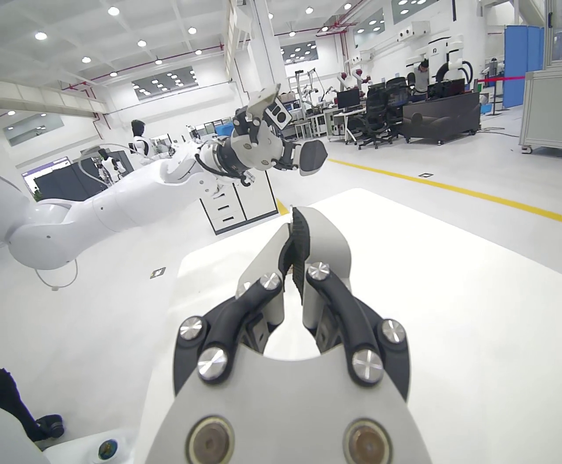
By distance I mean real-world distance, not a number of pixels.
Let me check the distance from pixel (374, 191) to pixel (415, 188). Approximately 0.38 m
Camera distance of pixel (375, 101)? Approximately 3.73 m
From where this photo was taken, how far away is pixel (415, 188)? Approximately 2.08 m
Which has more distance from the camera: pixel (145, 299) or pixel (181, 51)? Pixel (181, 51)
